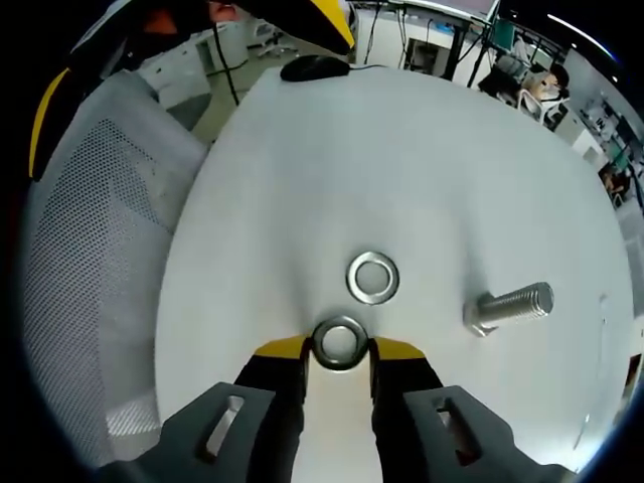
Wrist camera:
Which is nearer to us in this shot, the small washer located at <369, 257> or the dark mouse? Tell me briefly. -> It looks like the small washer is nearer.
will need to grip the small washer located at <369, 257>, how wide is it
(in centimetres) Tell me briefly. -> 3.5cm wide.
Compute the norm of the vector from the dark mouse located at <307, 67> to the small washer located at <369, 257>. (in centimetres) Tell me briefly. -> About 30.0cm apart.
